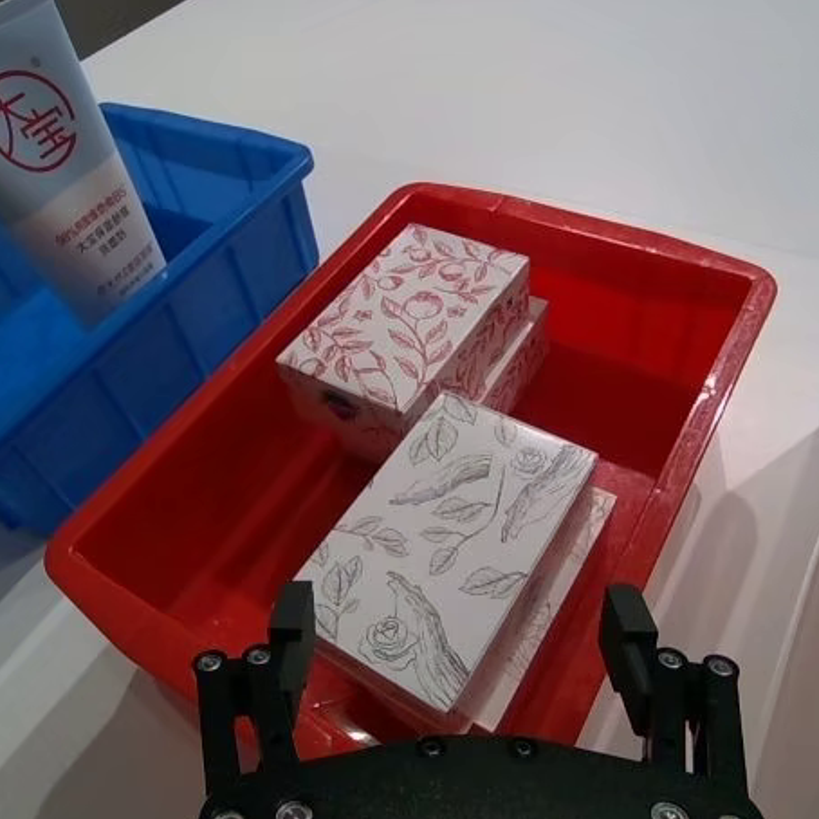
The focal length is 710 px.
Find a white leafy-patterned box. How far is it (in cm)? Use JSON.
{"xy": [421, 574], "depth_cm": 23.5}
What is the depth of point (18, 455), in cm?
30.0
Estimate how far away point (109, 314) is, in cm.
34.6
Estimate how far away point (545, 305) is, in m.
0.352
